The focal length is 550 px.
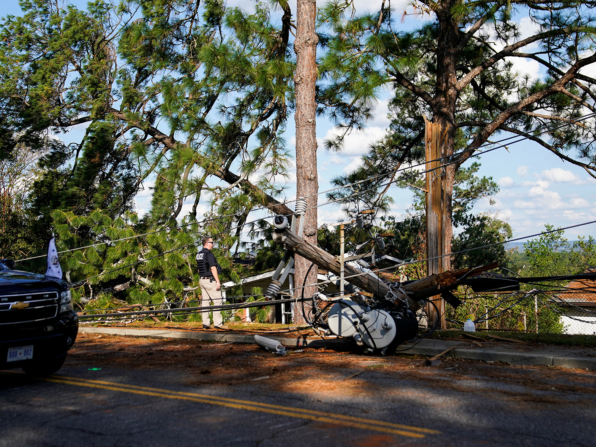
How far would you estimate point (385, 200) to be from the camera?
705 inches

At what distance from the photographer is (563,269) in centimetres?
3073

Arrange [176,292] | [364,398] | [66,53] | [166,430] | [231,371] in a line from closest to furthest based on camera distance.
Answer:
[166,430] → [364,398] → [231,371] → [176,292] → [66,53]

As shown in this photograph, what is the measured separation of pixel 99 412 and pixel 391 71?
12568mm

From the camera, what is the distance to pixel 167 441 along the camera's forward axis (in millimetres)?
3843

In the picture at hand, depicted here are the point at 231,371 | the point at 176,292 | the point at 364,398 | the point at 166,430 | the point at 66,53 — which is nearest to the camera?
the point at 166,430

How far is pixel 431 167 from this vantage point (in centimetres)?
987

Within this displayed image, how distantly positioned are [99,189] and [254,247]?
5.75 metres

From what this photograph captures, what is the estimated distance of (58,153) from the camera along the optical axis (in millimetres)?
19670

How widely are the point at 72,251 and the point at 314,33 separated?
9.36 meters

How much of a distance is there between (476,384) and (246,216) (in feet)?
34.3

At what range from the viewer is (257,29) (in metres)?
15.2

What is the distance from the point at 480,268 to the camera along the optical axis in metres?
8.27

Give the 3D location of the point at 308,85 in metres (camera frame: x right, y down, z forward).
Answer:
(0.25, -3.39, 13.50)

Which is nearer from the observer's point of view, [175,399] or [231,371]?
[175,399]

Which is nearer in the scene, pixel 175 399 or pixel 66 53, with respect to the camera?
pixel 175 399

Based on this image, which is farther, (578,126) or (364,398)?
(578,126)

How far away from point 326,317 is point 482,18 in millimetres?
10263

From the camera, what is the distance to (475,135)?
17918 millimetres

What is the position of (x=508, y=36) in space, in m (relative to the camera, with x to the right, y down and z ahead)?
(6.19, -5.50, 16.15)

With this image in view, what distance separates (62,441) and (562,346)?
22.9 feet

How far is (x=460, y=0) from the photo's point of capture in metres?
13.7

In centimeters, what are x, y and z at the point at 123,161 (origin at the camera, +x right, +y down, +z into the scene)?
(-602, -213, 1905)
